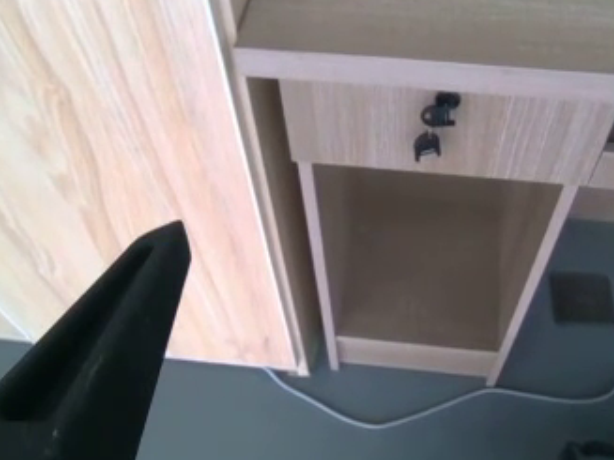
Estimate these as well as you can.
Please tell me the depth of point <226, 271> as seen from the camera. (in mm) Roughly 802mm.
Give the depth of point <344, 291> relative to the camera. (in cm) Roughly 104.6cm.
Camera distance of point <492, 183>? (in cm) Roughly 109.2cm.
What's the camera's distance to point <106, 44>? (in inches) Roughly 21.3in.
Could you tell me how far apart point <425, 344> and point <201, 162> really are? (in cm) Roughly 51.4cm.
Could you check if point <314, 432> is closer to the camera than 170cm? Yes.
